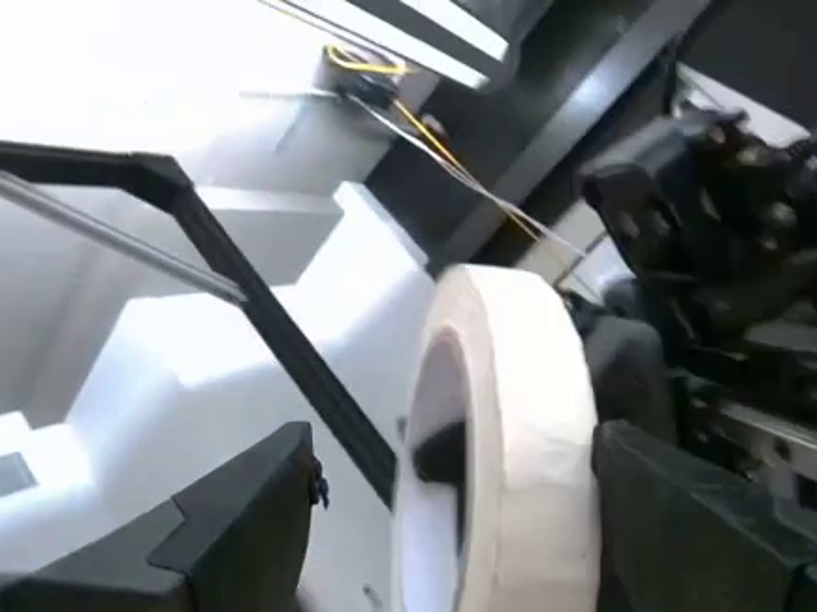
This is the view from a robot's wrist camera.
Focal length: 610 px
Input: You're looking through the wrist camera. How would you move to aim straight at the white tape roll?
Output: right by 0.006 m, down by 0.019 m
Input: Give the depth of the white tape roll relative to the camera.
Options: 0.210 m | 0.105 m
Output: 0.105 m
